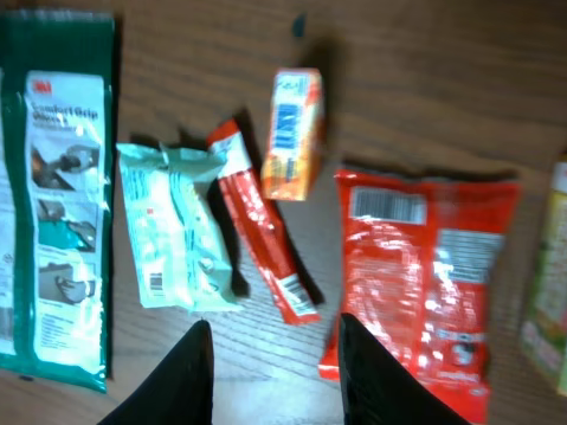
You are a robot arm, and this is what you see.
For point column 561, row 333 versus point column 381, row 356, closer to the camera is point column 381, row 356.
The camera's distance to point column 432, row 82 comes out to 9.8 in.
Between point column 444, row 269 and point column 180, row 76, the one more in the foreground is point column 444, row 269.
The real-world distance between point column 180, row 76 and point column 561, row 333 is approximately 11.4 in.
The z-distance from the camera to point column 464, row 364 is 9.7 in.
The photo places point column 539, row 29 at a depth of 9.3 in.
